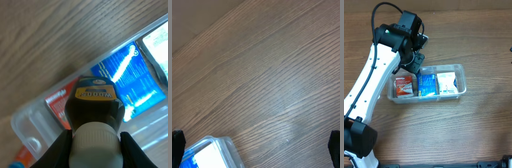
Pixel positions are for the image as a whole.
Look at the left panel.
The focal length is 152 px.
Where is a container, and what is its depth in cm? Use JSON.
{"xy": [25, 126], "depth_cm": 30.1}
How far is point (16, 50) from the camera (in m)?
0.271
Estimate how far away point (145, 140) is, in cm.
30.9
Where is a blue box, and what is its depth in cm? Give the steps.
Pixel: (135, 80)
Edge pixels: (111, 54), (146, 109)
Apparent size = √((146 − 111)² + (109 − 54)²) = 65 px
Real size ≈ 10.7 cm
Depth = focal length × real size ÷ apparent size = 152 × 10.7 ÷ 65 = 25.0 cm
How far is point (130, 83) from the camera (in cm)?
24.1
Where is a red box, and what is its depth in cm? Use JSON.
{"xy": [56, 101], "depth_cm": 24.9}
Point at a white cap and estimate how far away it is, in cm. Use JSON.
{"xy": [95, 145], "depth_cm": 7.7}
